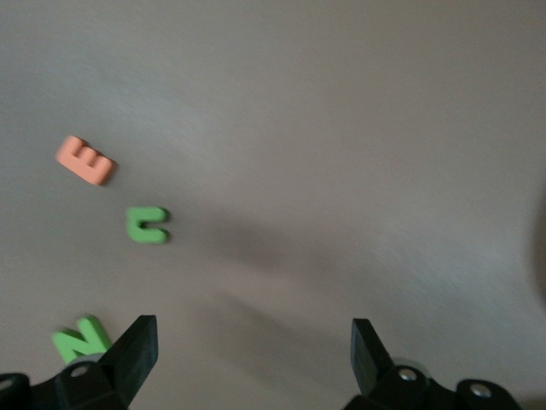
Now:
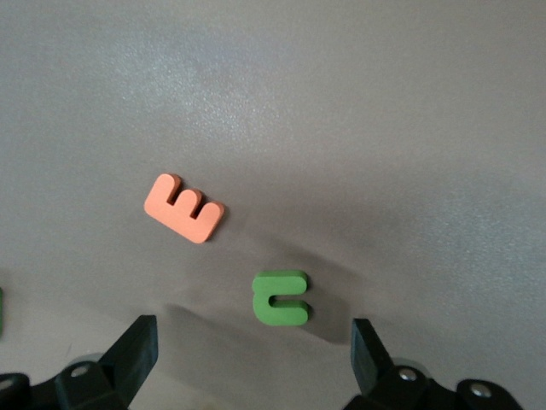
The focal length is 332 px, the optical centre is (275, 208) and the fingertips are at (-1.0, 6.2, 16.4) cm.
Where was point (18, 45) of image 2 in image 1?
out of view
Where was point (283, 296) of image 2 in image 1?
[148, 222]
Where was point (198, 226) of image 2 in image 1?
[93, 172]
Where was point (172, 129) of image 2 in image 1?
[81, 109]
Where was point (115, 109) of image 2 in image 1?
[43, 94]
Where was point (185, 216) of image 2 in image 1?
[84, 165]
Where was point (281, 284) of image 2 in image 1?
[147, 213]
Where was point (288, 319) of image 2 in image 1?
[151, 238]
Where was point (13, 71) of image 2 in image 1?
out of view
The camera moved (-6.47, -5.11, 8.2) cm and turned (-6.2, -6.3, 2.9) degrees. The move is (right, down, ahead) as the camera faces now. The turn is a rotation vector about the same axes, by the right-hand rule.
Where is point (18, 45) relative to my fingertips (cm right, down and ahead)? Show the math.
In image 1: out of view, so can't triangulate
Depth by eye ≈ 14.6 cm
Right of the camera = (x − centre x) × depth / focal length = (18 − 275) × 14.6 / 332 = -11.3 cm
Down from the camera = (y − centre y) × depth / focal length = (45 − 208) × 14.6 / 332 = -7.2 cm
From the fingertips = (right, down, depth) − fingertips = (-11.3, -7.2, 14.6) − (-1.0, 6.2, 16.4) = (-10.3, -13.4, -1.8) cm
Would the fingertips close on that exact spot? no
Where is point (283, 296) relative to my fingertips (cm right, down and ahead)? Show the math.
In image 1: (148, 222)
Lens distortion: small
With the camera's turn undone = (148, 222) rotated by (6.2, 6.3, -2.9) degrees = (188, 191)
Parallax in y = 191 − 296 = -105 px
Pixels from centre = 191 − 208 = -17 px
Depth = (focal length × move down − pixels from centre × move ahead) / parallax = (332 × (-5.11) − (-17) × 8.2) / (-105) = (-1696.52 − (-139.4)) / (-105) = -1557.12 / (-105) = 14.8 cm
Right of the camera = (x − centre x) × depth / focal length = (283 − 275) × 14.8 / 332 = 0.4 cm
Down from the camera = (y − centre y) × depth / focal length = (296 − 208) × 14.8 / 332 = 3.9 cm
From the fingertips = (right, down, depth) − fingertips = (0.4, 3.9, 14.8) − (-1.0, 6.2, 16.4) = (1.4, -2.3, -1.6) cm
Would the fingertips close on that exact spot? no
